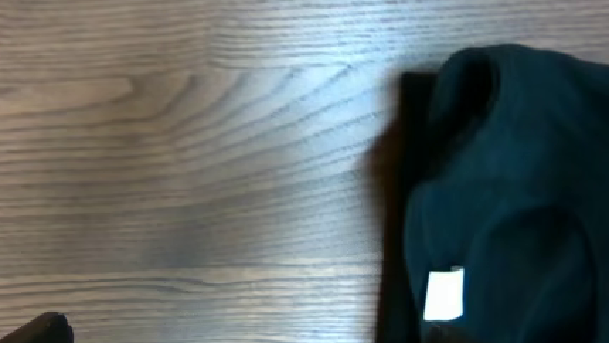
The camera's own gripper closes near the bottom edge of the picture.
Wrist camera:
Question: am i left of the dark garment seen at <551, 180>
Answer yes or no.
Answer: yes

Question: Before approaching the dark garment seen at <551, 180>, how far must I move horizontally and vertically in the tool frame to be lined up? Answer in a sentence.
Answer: The sideways and vertical offset from the gripper's axis to the dark garment seen at <551, 180> is 188 mm right and 55 mm down.

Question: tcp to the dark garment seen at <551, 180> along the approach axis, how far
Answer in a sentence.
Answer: The along-axis distance from the fingertips to the dark garment seen at <551, 180> works out to 182 mm.

